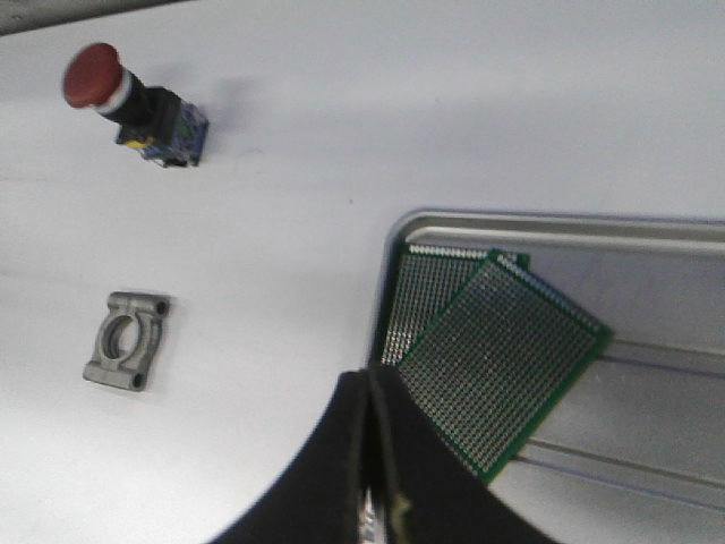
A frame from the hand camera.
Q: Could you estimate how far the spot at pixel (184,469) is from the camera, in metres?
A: Relative to the camera, the spot at pixel (184,469) sits at a depth of 0.283 m.
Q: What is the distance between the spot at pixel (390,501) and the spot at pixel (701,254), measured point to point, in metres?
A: distance from the spot at pixel (390,501) to the spot at pixel (701,254) is roughly 0.198 m
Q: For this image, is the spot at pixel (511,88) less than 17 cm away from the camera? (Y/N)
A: N
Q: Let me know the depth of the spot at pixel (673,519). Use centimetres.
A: The spot at pixel (673,519) sits 19.5 cm from the camera.
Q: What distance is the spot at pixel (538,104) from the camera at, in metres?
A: The camera sees the spot at pixel (538,104) at a depth of 0.268 m.
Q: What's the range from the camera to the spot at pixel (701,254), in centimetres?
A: The camera sees the spot at pixel (701,254) at a depth of 21.7 cm.
